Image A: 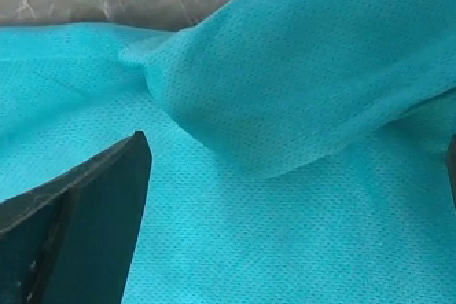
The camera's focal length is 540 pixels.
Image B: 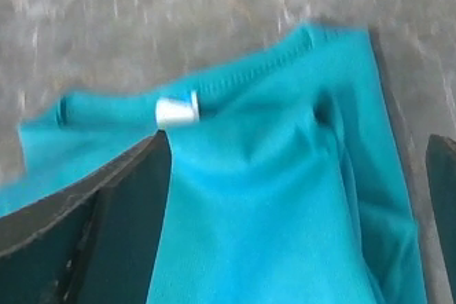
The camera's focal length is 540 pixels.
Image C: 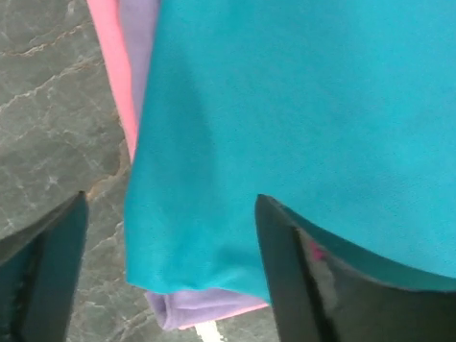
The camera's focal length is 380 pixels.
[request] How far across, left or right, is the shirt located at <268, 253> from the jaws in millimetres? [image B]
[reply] 14 millimeters to the left
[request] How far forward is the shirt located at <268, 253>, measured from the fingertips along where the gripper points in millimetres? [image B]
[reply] approx. 11 millimeters
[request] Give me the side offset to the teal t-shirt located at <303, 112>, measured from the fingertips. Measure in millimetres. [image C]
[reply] 74 millimeters to the right
